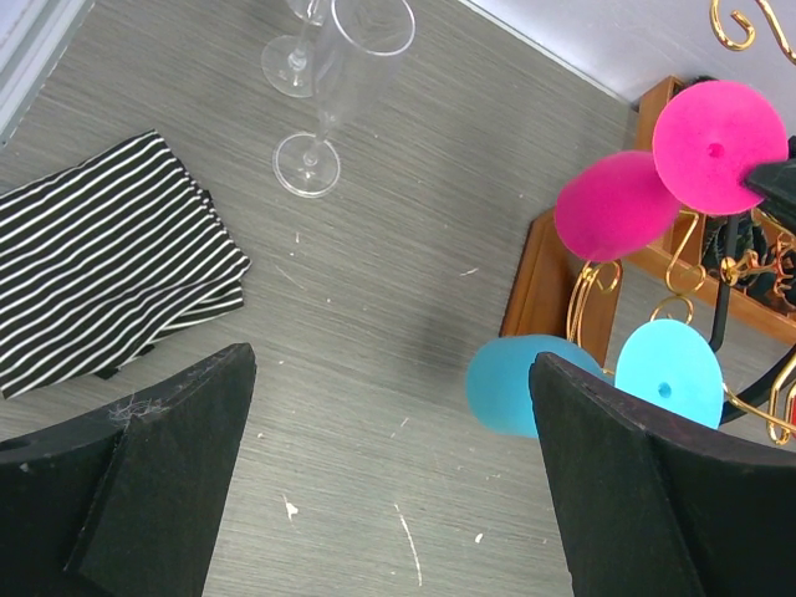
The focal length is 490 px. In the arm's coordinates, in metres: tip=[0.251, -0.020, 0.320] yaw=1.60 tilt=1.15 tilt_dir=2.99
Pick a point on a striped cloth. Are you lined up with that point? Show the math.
Striped cloth: pixel (120, 255)
Where the gripper would land if lowered straight down: (268, 394)
Error right in the image: about -0.128 m
Error up in the image: about 0.107 m
Image right, in the arm's axes = (cos(yaw), sin(yaw)) = (cos(1.60), sin(1.60)) = (-0.029, 1.000)
Image up, in the arm's axes = (-sin(yaw), cos(yaw)) = (-1.000, -0.029)
Move = error right * image right + error up * image up = -0.128 * (-0.029, 1.000) + 0.107 * (-1.000, -0.029) = (-0.103, -0.131) m
New position = tip + move = (0.251, -0.020) + (-0.103, -0.131) = (0.148, -0.151) m
Distance to move = sqrt((-0.103)^2 + (-0.131)^2) = 0.167 m
Lined up (within 0.02 m)? 0.167 >= 0.02, so no
